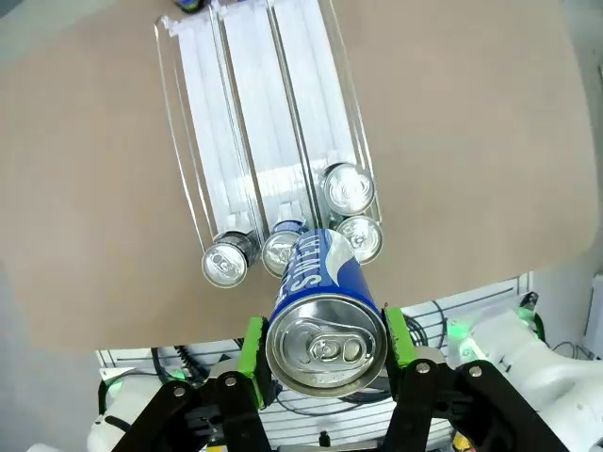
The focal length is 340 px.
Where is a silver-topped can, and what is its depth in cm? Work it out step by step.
Pixel: (233, 251)
Edges: (212, 245), (246, 268)
Apparent span = sqrt((246 - 212)^2 + (268 - 245)^2) = 41 px
True span ≈ 4.6 cm
Depth = focal length * true span / apparent span = 340 * 4.6 / 41 = 38.1 cm
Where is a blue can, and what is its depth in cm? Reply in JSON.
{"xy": [327, 341], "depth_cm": 13.1}
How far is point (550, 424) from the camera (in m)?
0.323
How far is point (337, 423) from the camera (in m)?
0.712
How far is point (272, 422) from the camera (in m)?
0.714
